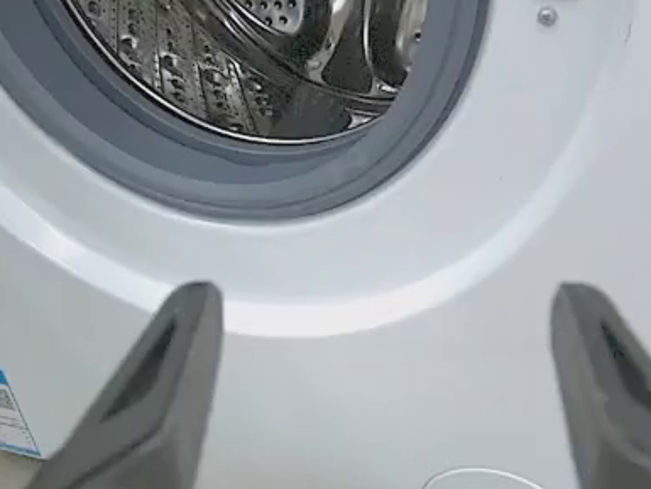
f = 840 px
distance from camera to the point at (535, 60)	0.421 m.
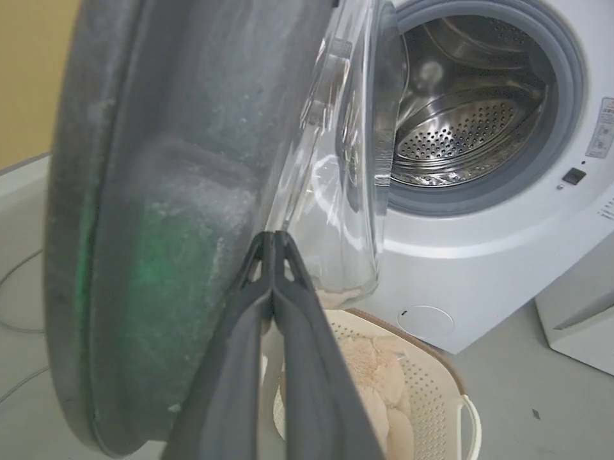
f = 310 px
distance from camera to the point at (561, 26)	0.380 m.
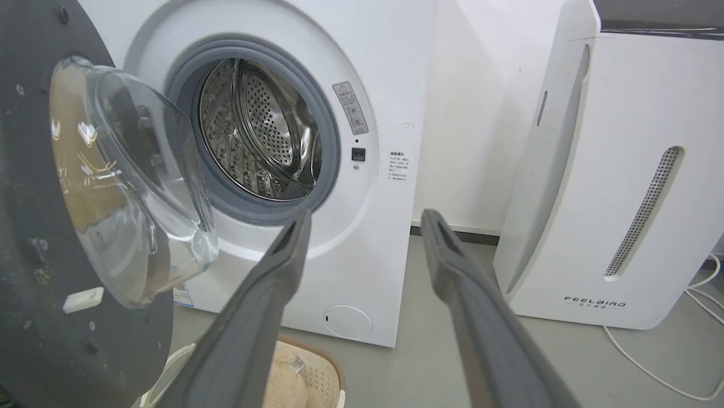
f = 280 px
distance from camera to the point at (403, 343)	0.697 m.
